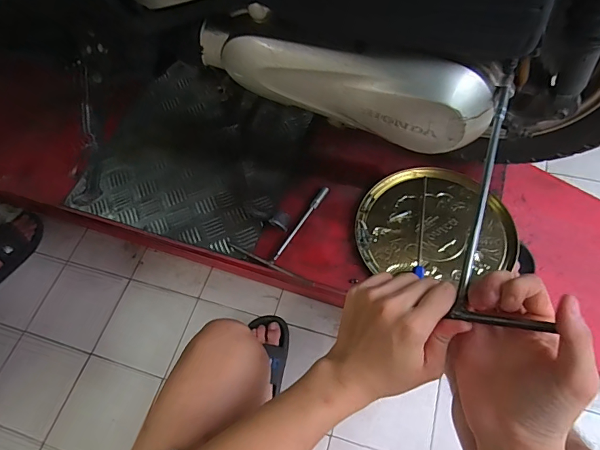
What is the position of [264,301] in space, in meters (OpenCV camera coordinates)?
(-0.090, 0.192, 1.019)

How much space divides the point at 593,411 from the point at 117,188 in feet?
3.55

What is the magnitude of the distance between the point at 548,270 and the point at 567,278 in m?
0.05

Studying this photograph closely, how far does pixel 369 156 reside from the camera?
0.79 m

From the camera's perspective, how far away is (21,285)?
1.10 meters

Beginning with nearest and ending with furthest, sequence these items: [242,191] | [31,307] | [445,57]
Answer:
[445,57]
[242,191]
[31,307]

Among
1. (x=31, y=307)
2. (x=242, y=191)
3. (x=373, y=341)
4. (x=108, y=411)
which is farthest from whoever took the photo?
(x=31, y=307)

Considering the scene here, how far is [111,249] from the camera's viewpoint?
1.13 meters

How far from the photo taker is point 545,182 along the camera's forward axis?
96.9 cm

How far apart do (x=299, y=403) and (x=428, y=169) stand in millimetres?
544

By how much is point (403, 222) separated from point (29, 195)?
775 mm

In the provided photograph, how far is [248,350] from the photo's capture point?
1.398ft

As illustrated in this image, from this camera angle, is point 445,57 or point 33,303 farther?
point 33,303

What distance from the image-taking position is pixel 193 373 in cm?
40.2

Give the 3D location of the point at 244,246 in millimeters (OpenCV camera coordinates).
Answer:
(-99, 38, 724)

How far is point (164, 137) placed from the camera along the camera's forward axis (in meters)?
0.88

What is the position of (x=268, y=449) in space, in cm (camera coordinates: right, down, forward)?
(-2.5, 17.7, 32.0)

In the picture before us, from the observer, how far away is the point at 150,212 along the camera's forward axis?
0.78m

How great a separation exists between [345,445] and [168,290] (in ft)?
1.85

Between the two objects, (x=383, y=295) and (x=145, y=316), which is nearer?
(x=383, y=295)

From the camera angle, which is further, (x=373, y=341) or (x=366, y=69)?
(x=366, y=69)

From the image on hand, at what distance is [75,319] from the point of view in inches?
41.28

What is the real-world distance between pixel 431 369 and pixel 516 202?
72.6cm
